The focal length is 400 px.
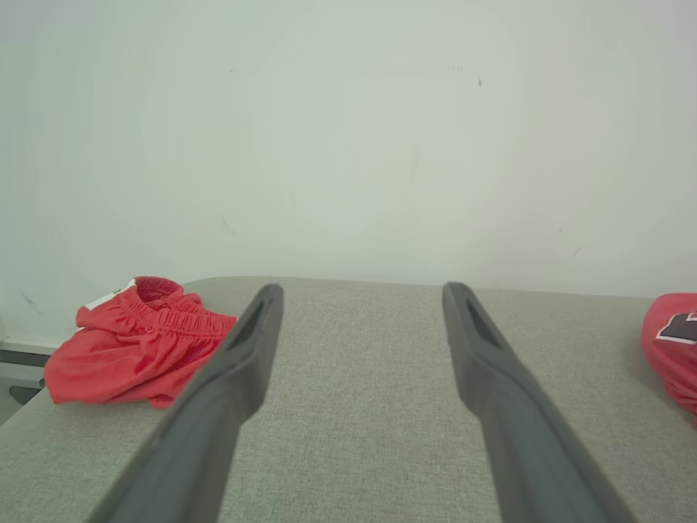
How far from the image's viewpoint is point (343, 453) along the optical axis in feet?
0.894

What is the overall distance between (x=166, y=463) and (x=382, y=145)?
1.973 ft

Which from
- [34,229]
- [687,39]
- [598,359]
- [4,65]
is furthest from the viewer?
[34,229]

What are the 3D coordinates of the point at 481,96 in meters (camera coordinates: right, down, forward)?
(0.190, -0.237, 0.573)

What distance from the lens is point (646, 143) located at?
1.840 feet

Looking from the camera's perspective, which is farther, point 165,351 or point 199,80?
point 199,80

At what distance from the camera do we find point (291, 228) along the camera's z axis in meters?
0.690

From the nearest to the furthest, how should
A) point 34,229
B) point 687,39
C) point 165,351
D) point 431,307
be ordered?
point 165,351 → point 431,307 → point 687,39 → point 34,229

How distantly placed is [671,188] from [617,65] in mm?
201

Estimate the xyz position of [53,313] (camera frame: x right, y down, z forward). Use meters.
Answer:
(-0.636, 0.111, 0.841)

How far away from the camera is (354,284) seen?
1.705 feet

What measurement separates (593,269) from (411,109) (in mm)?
393

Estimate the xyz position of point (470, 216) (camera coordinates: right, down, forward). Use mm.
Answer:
(194, -73, 637)

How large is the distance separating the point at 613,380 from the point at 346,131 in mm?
481

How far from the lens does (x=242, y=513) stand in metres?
0.238

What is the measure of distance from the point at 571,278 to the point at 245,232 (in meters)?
0.563

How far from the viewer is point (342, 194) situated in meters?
0.655

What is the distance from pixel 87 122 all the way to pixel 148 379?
22.53 inches

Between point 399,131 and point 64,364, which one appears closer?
point 64,364

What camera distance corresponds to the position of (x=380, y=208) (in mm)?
654

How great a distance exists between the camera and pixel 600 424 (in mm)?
283

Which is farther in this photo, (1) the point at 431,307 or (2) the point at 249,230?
(2) the point at 249,230

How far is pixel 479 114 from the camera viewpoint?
582mm
